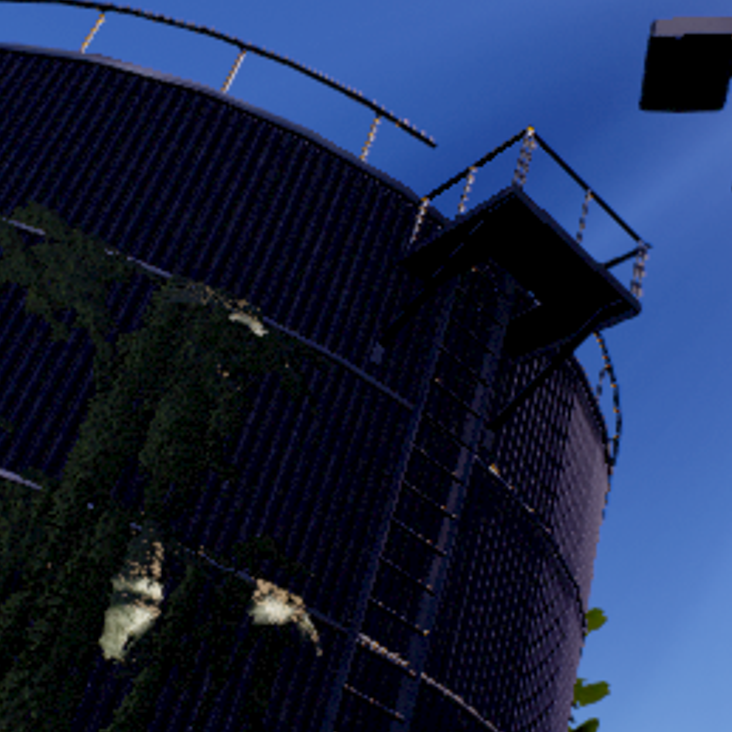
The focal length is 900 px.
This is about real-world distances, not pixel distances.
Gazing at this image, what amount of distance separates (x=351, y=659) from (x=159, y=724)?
2.18 m

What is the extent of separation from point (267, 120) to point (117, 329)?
3.95m

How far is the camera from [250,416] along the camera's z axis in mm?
10257

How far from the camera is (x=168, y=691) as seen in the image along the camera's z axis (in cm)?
840

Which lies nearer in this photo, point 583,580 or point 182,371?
point 182,371

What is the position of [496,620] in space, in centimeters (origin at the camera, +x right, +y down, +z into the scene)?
(165, 334, 1173)

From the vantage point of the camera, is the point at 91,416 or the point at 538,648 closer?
the point at 91,416

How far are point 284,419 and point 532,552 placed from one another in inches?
177

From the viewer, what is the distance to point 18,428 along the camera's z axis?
9.16m

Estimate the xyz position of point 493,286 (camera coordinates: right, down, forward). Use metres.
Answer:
(1.66, -1.01, 12.95)

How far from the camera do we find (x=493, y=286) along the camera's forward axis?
12951 millimetres

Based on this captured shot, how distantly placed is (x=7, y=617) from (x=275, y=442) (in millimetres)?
3572

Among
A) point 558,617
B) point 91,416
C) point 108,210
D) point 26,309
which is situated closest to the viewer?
point 91,416

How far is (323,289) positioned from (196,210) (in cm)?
186

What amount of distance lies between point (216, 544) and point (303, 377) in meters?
2.42

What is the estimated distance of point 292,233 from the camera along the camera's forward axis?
11.8 m

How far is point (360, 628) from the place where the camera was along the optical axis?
9.57 meters

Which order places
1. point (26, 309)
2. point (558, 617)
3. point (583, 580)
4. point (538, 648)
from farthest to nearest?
point (583, 580) → point (558, 617) → point (538, 648) → point (26, 309)

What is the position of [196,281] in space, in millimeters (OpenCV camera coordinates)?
(-2069, -979, 10852)

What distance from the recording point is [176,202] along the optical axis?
37.3ft

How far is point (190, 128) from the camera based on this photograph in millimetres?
12060

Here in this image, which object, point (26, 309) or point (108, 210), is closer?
point (26, 309)

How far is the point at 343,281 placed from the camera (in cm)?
1181
